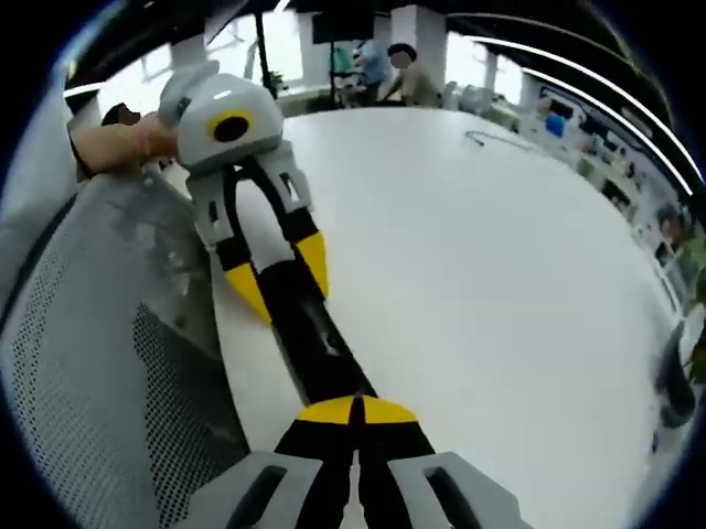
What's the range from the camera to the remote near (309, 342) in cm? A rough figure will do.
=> 14 centimetres
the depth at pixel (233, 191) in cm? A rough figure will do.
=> 16 centimetres
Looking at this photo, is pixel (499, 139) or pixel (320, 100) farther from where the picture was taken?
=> Pixel (320, 100)
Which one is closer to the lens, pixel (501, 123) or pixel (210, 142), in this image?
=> Pixel (210, 142)
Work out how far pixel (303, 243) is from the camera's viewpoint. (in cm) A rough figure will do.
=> 16 centimetres
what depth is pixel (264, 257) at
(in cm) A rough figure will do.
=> 21 centimetres
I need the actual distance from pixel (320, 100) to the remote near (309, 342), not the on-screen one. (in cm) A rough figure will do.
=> 230 centimetres
